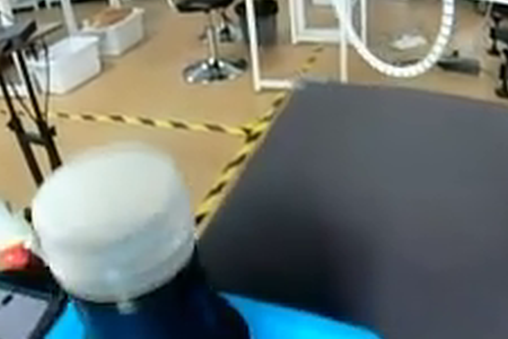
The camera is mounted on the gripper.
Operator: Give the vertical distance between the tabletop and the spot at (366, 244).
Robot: Its height is 0 millimetres.
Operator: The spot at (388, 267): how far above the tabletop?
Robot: Its height is 0 millimetres.
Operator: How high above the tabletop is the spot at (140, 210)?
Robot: It's 206 millimetres up.
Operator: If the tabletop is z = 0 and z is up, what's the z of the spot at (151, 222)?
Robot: Its height is 204 millimetres.
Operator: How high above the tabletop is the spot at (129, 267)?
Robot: It's 197 millimetres up.
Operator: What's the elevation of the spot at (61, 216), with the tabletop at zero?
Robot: Its height is 207 millimetres.
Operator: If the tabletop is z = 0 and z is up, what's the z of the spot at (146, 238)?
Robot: Its height is 202 millimetres.
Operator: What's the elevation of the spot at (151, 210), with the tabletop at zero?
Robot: Its height is 206 millimetres.
